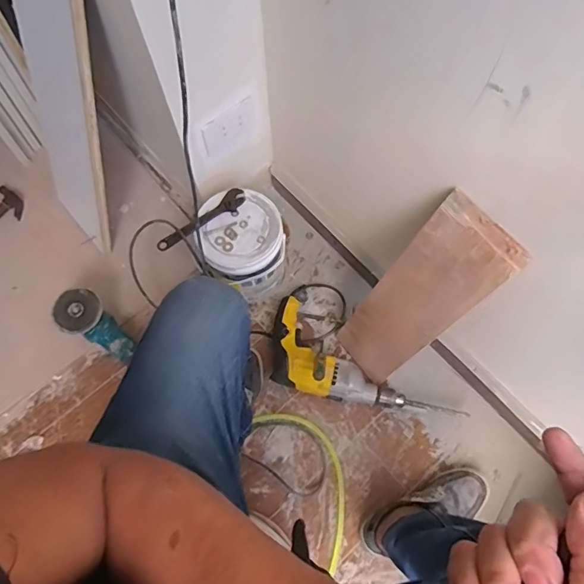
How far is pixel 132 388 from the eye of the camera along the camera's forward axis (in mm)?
532

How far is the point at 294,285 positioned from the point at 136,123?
550 millimetres

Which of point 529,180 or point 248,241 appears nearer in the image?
point 529,180

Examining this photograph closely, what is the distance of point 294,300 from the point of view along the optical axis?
102.3 centimetres

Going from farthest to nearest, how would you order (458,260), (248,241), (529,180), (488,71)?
1. (248,241)
2. (458,260)
3. (529,180)
4. (488,71)

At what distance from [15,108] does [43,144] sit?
0.099 meters

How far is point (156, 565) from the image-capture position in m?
0.295

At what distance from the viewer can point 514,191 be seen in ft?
1.903

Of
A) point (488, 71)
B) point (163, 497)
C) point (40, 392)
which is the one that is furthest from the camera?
point (40, 392)

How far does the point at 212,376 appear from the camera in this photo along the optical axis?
54.6 centimetres

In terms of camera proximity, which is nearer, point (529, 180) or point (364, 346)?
point (529, 180)

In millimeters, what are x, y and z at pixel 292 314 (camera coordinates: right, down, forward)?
(2, 48, 1015)

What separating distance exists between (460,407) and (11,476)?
86.5 centimetres

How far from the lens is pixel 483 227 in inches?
24.87

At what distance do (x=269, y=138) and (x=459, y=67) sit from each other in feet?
1.775

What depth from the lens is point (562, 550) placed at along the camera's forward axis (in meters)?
0.250

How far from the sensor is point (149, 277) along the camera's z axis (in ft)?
3.264

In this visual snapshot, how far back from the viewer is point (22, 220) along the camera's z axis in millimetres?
1119

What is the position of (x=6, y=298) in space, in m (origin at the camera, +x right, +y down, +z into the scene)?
(-0.647, 0.014, 1.063)

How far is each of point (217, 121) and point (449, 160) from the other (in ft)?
1.460

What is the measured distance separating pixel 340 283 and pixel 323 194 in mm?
212

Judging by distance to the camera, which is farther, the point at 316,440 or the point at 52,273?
the point at 52,273

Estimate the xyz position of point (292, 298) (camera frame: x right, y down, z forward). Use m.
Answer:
(0.002, 0.014, 1.021)
